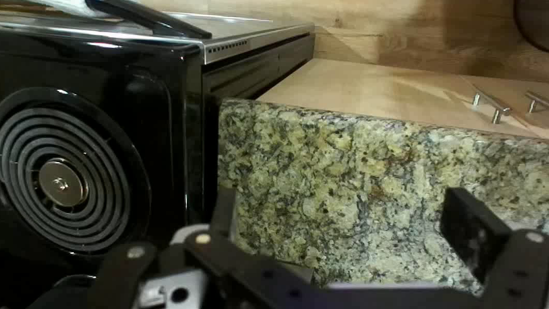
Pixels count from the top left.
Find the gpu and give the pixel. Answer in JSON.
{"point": null}
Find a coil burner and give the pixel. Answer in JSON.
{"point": [63, 181]}
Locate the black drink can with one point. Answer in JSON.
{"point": null}
